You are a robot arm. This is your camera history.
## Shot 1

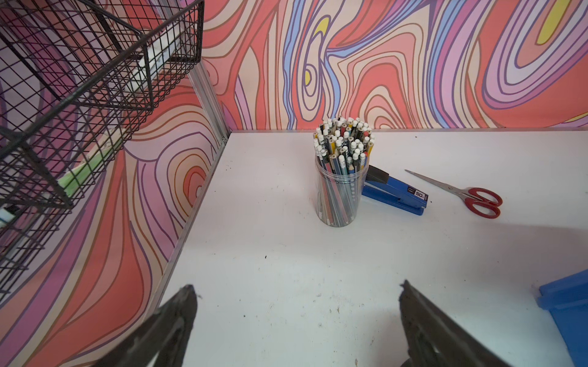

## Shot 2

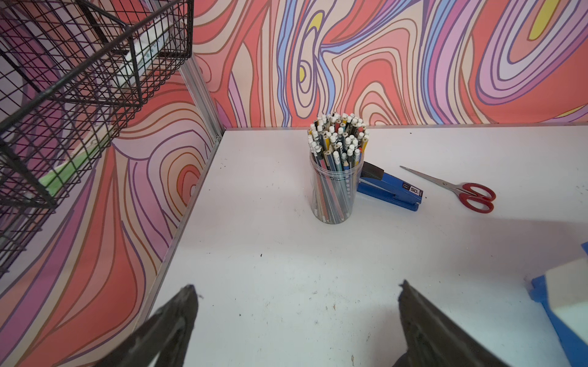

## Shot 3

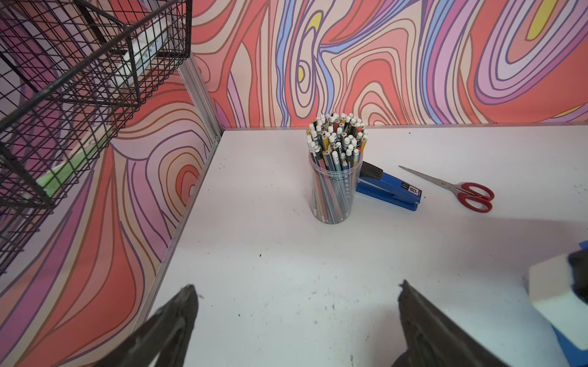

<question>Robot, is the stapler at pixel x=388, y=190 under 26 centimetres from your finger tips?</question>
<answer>Nope</answer>
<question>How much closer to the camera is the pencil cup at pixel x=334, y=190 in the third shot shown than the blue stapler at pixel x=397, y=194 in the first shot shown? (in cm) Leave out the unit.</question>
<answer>7.1</answer>
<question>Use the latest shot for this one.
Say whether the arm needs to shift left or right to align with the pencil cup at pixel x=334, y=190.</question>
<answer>right</answer>
